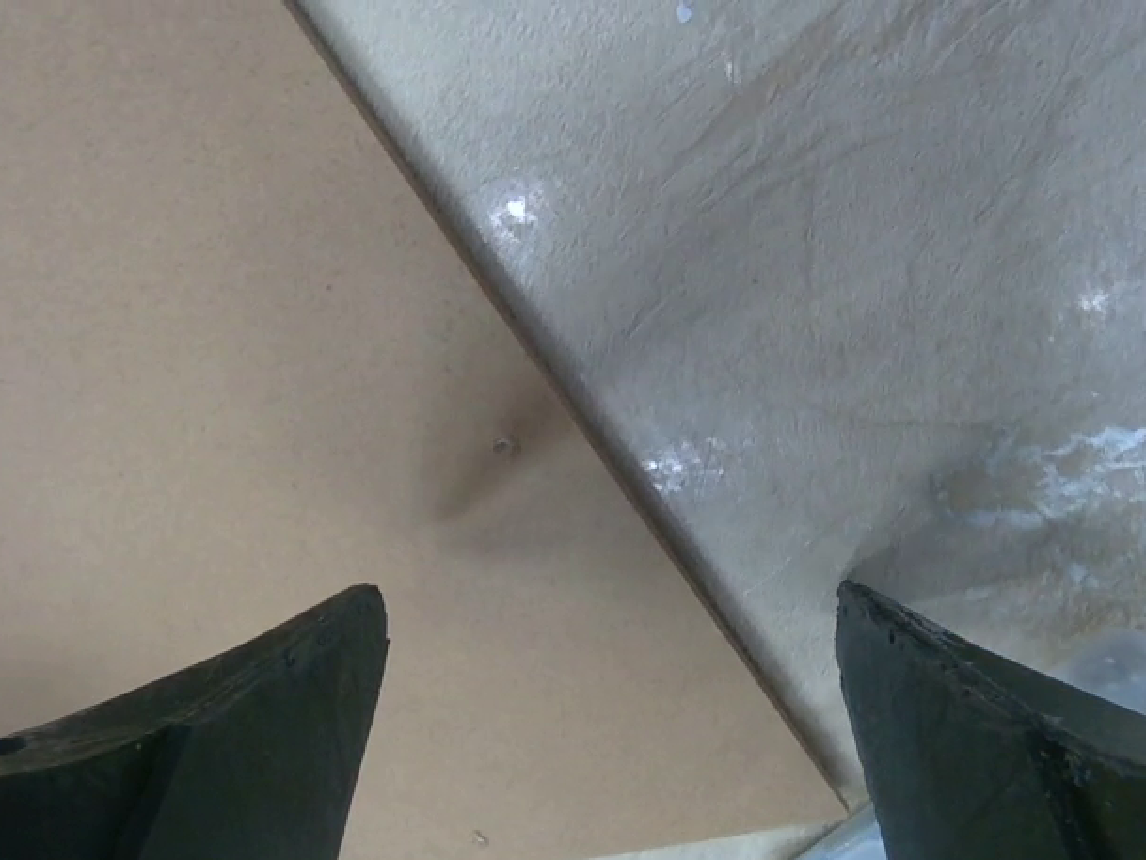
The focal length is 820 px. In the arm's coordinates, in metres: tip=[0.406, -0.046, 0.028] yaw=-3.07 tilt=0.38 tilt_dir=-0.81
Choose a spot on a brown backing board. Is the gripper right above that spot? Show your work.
Brown backing board: at (174, 381)
Spot straight below the gripper: (624, 567)
Offset right in the image ≈ -0.091 m
Offset up in the image ≈ 0.031 m
Image right, in the arm's axes = (cos(yaw), sin(yaw)) = (cos(-3.07), sin(-3.07)) = (-0.997, -0.072)
Image up, in the arm's axes = (-sin(yaw), cos(yaw)) = (0.072, -0.997)
Move = offset right × image right + offset up × image up = -0.091 × (-0.997, -0.072) + 0.031 × (0.072, -0.997) = (0.093, -0.024) m
Target = tip + move = (0.406, -0.046) + (0.093, -0.024) = (0.499, -0.070) m
Length of the move = √(0.093² + (-0.024)²) = 0.096 m
Lined up (within 0.02 m)? 0.096 ≥ 0.02, so no
